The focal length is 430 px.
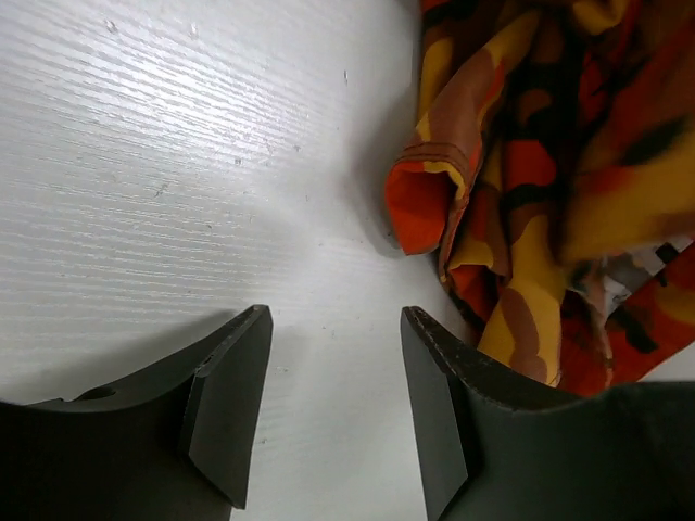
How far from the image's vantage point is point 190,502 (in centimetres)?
7.9

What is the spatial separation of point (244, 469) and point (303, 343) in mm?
63

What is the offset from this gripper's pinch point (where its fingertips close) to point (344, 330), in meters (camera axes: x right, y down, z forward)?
(0.003, 0.012, 0.040)

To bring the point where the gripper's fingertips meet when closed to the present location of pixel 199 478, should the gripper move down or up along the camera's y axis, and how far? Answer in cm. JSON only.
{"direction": "down", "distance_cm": 2.5}

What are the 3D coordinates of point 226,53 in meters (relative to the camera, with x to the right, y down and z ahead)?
(-0.040, -0.069, 0.136)

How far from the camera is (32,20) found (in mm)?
101

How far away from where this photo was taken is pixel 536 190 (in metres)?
0.219

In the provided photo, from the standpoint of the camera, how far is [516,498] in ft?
0.186

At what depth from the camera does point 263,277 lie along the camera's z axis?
156mm

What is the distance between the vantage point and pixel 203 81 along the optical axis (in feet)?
0.432

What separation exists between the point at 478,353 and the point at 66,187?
11.2 cm

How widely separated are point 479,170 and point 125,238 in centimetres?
17.6

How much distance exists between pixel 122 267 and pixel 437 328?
0.091 metres

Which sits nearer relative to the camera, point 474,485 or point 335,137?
point 474,485

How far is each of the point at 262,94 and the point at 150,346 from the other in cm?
9.1

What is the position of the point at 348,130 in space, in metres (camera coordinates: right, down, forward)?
(-0.001, -0.057, 0.178)

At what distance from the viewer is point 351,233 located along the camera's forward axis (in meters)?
0.186

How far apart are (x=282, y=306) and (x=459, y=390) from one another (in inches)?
3.87

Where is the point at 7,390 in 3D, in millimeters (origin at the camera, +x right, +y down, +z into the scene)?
(-85, 31, 105)

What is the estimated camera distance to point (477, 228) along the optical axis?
21.8 cm

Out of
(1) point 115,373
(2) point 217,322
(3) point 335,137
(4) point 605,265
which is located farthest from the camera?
(4) point 605,265

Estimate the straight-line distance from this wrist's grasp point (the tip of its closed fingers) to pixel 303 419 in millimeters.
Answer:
57

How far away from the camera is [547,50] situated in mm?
216

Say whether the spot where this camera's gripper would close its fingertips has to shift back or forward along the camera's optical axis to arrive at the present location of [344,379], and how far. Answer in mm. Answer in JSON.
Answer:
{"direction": "forward", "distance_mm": 43}

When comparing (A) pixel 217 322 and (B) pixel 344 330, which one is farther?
(B) pixel 344 330

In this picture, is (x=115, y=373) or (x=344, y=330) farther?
(x=344, y=330)

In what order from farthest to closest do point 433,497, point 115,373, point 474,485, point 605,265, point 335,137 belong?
1. point 605,265
2. point 335,137
3. point 115,373
4. point 433,497
5. point 474,485
